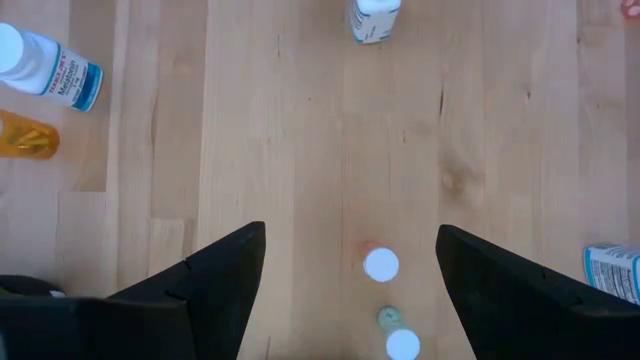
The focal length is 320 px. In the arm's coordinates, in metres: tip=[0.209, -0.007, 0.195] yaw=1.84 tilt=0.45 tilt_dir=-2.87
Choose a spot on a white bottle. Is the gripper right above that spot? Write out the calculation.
White bottle: at (45, 70)
Where the gripper would land: (335, 225)
Gap right in the picture ≈ -0.238 m
Gap up in the picture ≈ 0.129 m
Picture right, in the arm's axes = (cos(yaw), sin(yaw)) = (cos(1.84), sin(1.84)) = (-0.266, 0.964)
Picture up, in the arm's axes = (-sin(yaw), cos(yaw)) = (-0.964, -0.266)
Move = gap right * picture right + gap up * picture up = -0.238 * (-0.266, 0.964) + 0.129 * (-0.964, -0.266) = (-0.061, -0.264) m
Goal = tip + move = (0.209, -0.007) + (-0.061, -0.264) = (0.148, -0.271) m
Length of the move = sqrt((-0.061)^2 + (-0.264)^2) = 0.271 m
Lined up (within 0.02 m)? 0.271 >= 0.02, so no
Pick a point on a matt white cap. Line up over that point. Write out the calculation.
Matt white cap: at (381, 264)
Where the gripper would land: (335, 225)
Gap right in the picture ≈ 0.034 m
Gap up in the picture ≈ -0.029 m
Picture right, in the arm's axes = (cos(yaw), sin(yaw)) = (cos(1.84), sin(1.84)) = (-0.266, 0.964)
Picture up, in the arm's axes = (-sin(yaw), cos(yaw)) = (-0.964, -0.266)
Move = gap right * picture right + gap up * picture up = 0.034 * (-0.266, 0.964) + (-0.029) * (-0.964, -0.266) = (0.019, 0.040) m
Goal = tip + move = (0.209, -0.007) + (0.019, 0.040) = (0.228, 0.033) m
Length of the move = sqrt(0.019^2 + 0.040^2) = 0.044 m
Lined up to begin with (within 0.02 m)? 0.044 >= 0.02, so no
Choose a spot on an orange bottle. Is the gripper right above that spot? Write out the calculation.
Orange bottle: at (30, 139)
Where the gripper would land: (335, 225)
Gap right in the picture ≈ -0.279 m
Gap up in the picture ≈ 0.080 m
Picture right, in the arm's axes = (cos(yaw), sin(yaw)) = (cos(1.84), sin(1.84)) = (-0.266, 0.964)
Picture up, in the arm's axes = (-sin(yaw), cos(yaw)) = (-0.964, -0.266)
Move = gap right * picture right + gap up * picture up = -0.279 * (-0.266, 0.964) + 0.080 * (-0.964, -0.266) = (-0.003, -0.290) m
Goal = tip + move = (0.209, -0.007) + (-0.003, -0.290) = (0.206, -0.297) m
Length of the move = sqrt((-0.003)^2 + (-0.290)^2) = 0.290 m
Lined up (within 0.02 m)? 0.290 >= 0.02, so no
